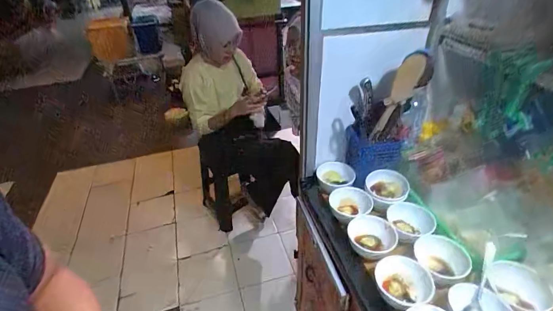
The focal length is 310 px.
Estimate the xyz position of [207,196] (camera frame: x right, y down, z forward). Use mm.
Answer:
(-427, 252, 1950)

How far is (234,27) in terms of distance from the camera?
3.498 feet

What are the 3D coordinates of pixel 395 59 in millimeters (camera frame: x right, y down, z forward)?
(362, -293, 953)

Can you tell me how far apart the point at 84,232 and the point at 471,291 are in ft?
6.91

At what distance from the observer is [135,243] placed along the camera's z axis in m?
1.90

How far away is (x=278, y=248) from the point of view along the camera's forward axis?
1651 mm

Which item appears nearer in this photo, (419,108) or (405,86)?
(405,86)

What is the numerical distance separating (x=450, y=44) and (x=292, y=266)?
1.18 m

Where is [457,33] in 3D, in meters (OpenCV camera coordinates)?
(0.401, -0.271, 0.695)

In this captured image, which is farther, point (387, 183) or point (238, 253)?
point (238, 253)

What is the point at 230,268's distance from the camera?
1.67 meters

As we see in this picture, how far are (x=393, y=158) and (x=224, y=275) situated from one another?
1239mm

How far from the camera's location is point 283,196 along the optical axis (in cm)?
204.8

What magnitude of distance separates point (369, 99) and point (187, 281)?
141.7 cm

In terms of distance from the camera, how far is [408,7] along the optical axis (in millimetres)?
769

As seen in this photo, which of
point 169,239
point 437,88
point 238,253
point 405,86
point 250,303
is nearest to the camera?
point 405,86

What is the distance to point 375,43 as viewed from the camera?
31.49 inches

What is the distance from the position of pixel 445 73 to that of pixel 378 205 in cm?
39.7

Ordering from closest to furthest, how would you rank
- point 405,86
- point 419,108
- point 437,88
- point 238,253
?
1. point 405,86
2. point 419,108
3. point 437,88
4. point 238,253

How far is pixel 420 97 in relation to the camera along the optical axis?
692 mm

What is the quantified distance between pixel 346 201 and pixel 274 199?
1.12m

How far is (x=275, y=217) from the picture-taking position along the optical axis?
2025 millimetres
